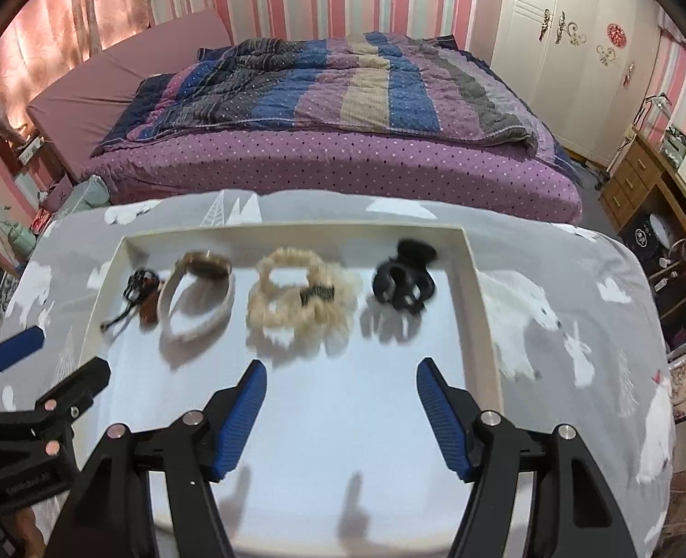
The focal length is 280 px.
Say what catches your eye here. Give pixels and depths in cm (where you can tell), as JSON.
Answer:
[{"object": "pale band", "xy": [199, 293]}, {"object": "white tray", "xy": [477, 307], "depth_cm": 19.3}, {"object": "black cord", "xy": [133, 292]}, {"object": "cream fluffy scrunchie", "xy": [303, 293], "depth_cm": 21.0}]

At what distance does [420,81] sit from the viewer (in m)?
1.003

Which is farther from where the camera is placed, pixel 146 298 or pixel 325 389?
pixel 146 298

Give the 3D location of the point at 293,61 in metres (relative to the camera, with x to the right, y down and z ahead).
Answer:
(-0.244, -1.103, 1.108)

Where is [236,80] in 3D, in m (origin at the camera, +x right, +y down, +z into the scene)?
(-0.521, -0.986, 1.075)

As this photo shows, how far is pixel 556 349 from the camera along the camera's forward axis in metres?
0.196

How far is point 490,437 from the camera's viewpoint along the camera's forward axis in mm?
63

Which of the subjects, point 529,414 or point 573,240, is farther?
point 573,240

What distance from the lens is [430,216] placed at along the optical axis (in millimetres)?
271

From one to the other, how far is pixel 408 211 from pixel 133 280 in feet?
0.910

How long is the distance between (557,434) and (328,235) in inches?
7.99

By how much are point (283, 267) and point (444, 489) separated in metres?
0.219

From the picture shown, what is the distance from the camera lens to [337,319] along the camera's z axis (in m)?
0.196

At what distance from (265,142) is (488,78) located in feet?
4.433

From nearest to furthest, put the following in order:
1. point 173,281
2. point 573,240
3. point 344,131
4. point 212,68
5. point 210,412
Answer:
point 210,412 < point 173,281 < point 573,240 < point 344,131 < point 212,68

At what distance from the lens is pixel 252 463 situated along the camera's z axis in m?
0.158

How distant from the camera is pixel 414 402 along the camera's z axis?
0.183 m

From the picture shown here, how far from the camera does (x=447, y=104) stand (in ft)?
2.817
